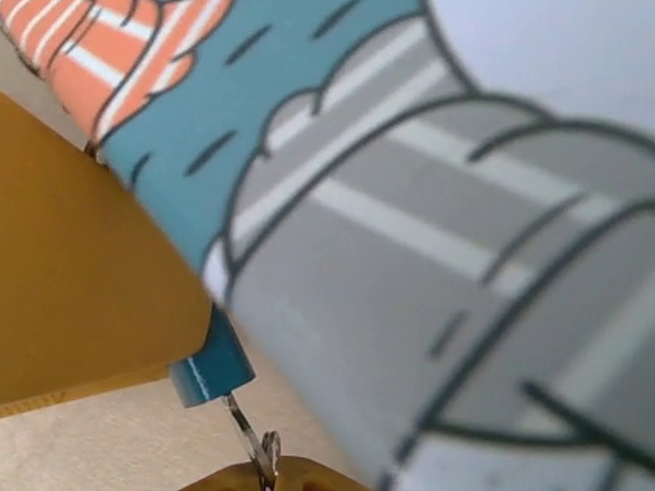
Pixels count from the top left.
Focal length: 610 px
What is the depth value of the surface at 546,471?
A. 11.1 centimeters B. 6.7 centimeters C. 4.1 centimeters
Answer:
C
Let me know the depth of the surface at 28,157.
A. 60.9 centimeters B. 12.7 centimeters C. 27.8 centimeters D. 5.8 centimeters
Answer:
D
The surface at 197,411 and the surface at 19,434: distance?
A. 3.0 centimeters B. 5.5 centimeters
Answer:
B
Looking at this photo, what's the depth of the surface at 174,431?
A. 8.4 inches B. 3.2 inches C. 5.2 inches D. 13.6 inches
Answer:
C
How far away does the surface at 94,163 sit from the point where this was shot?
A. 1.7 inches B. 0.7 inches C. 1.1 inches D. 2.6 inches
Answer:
D
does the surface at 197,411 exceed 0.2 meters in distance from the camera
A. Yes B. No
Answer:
B
